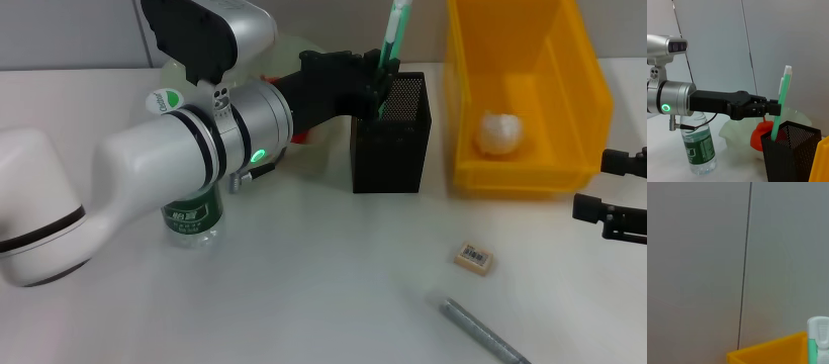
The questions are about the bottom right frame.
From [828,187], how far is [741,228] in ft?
0.605

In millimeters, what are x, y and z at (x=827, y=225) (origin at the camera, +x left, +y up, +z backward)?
(-136, 71, -494)

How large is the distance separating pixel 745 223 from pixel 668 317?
0.441 feet

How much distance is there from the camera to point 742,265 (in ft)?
1.234

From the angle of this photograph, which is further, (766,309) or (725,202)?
(766,309)

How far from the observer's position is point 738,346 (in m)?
0.397

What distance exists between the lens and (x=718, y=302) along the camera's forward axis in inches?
14.14

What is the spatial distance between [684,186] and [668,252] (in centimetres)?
6.2

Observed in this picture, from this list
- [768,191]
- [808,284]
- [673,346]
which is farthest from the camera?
[808,284]

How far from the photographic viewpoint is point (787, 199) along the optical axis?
412 millimetres

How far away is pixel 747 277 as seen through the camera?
0.386 m

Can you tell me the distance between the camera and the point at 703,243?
0.329m

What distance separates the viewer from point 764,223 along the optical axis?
15.37 inches

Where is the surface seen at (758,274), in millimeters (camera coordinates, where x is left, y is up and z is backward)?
(-25, -2, -399)

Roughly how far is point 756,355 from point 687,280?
0.411 feet

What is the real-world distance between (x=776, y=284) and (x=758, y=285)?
0.123 feet

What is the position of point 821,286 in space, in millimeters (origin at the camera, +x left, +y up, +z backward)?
(-133, -21, -517)

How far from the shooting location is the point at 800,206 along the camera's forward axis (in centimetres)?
43.6

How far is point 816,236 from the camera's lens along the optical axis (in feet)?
1.570

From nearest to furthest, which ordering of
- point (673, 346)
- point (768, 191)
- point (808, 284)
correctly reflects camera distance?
point (673, 346) → point (768, 191) → point (808, 284)

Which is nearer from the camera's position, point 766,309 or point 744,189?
point 744,189

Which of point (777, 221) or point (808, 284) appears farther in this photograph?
point (808, 284)

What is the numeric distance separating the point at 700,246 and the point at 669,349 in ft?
0.352
